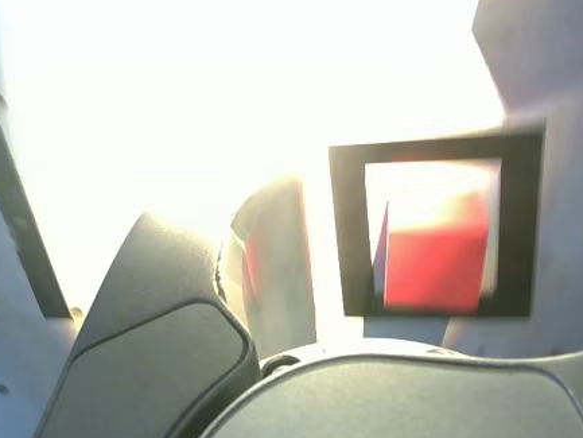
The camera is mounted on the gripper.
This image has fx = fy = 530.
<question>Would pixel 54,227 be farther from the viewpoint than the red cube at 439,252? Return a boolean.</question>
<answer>True</answer>
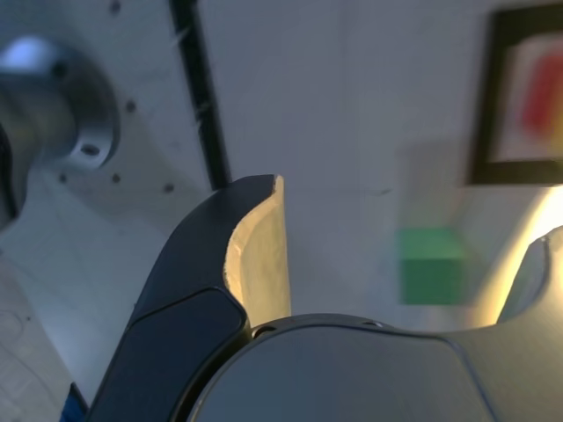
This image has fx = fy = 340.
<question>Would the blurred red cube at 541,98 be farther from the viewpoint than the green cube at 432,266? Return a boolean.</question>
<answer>False</answer>
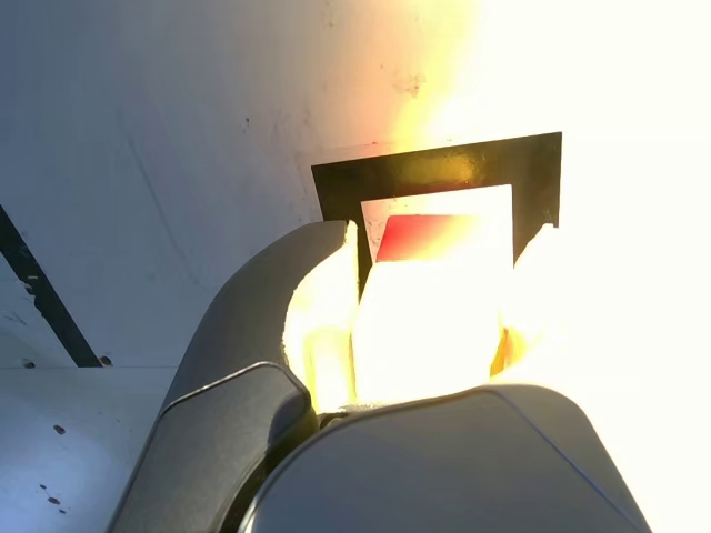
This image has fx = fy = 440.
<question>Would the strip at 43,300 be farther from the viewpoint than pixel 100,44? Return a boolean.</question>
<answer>True</answer>
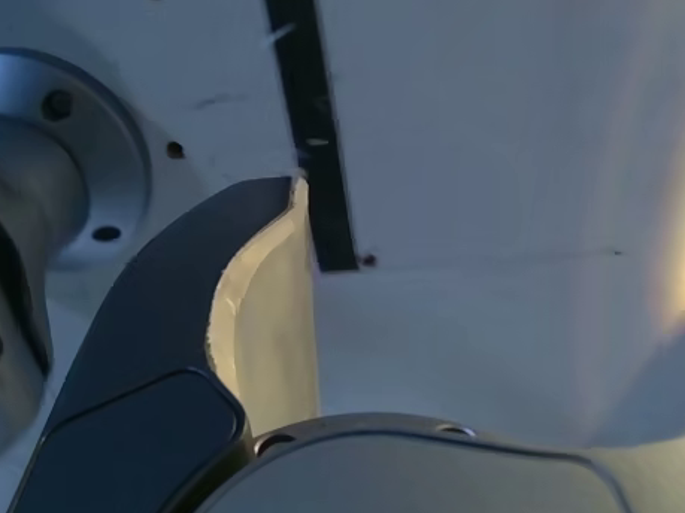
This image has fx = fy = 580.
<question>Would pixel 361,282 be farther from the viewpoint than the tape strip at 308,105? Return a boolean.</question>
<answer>True</answer>
